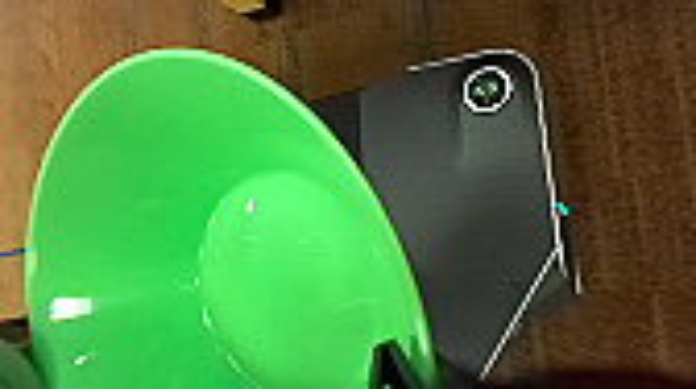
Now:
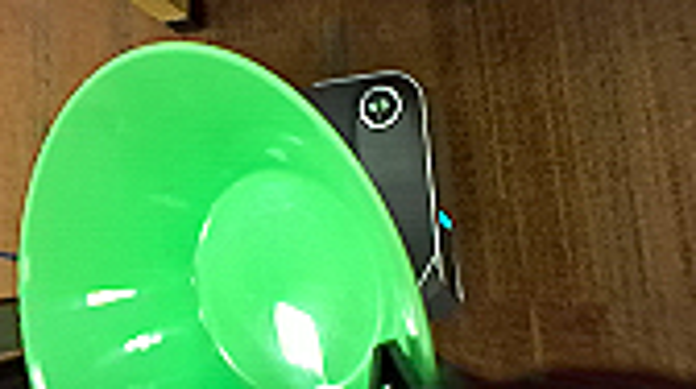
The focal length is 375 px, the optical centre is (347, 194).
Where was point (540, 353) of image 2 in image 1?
[665, 348]
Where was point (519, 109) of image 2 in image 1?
[640, 74]
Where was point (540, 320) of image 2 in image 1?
[664, 311]
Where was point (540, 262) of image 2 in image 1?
[665, 248]
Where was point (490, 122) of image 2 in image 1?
[603, 91]
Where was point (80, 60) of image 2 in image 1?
hidden
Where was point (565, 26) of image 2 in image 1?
out of view
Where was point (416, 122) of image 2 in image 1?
[530, 102]
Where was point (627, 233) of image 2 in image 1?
out of view
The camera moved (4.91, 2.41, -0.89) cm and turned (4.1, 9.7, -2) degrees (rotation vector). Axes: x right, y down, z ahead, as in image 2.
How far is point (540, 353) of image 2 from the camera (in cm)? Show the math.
In image 1: (665, 348)
Lens distortion: small
With the camera's turn undone = (665, 348) rotated by (-4.1, -9.7, 2) degrees = (571, 369)
Disparity in x = 571 - 540 = 31 px
Pixels from centre = 571 - 347 = 224 px
Depth = (focal length * move right - pixels from centre * move ahead) / disparity = (375 * 4.91 - 224 * (-0.89)) / 31 = (1841.25 - (-199.36)) / 31 = 2040.61 / 31 = 65.8 cm
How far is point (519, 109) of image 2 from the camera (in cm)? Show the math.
In image 1: (640, 74)
Lens distortion: small
With the camera's turn undone = (640, 74) rotated by (-4.1, -9.7, 2) degrees = (548, 122)
Disparity in x = 548 - 519 = 29 px
Pixels from centre = 548 - 347 = 201 px
Depth = (focal length * move right - pixels from centre * move ahead) / disparity = (375 * 4.91 - 201 * (-0.89)) / 29 = (1841.25 - (-178.89)) / 29 = 2020.14 / 29 = 69.7 cm
